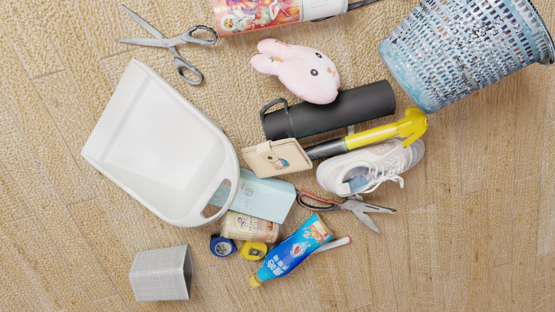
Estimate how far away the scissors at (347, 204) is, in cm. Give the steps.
Opposite edges: (296, 191), (395, 212)
Physical size across the line of sight ~ 21.4 cm
Apparent size = sqrt((395 - 296)**2 + (212 - 191)**2) = 101 px
Focal length ~ 400 px
Distance = focal length * physical size / apparent size = 400 * 21.4 / 101 = 84.8 cm
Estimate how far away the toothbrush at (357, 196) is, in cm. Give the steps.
Opposite edges: (350, 125), (359, 200)
Physical size across the line of sight ~ 15.7 cm
Apparent size = sqrt((359 - 350)**2 + (200 - 125)**2) = 76 px
Distance = focal length * physical size / apparent size = 400 * 15.7 / 76 = 82.6 cm
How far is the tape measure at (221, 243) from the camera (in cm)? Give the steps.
Opposite edges: (209, 247), (236, 247)
Physical size across the line of sight ~ 6.0 cm
Apparent size = 236 - 209 = 27 px
Distance = focal length * physical size / apparent size = 400 * 6.0 / 27 = 88.9 cm
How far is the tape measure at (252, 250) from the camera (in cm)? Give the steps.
Opposite edges: (240, 250), (267, 250)
Physical size across the line of sight ~ 6.0 cm
Apparent size = 267 - 240 = 27 px
Distance = focal length * physical size / apparent size = 400 * 6.0 / 27 = 88.9 cm
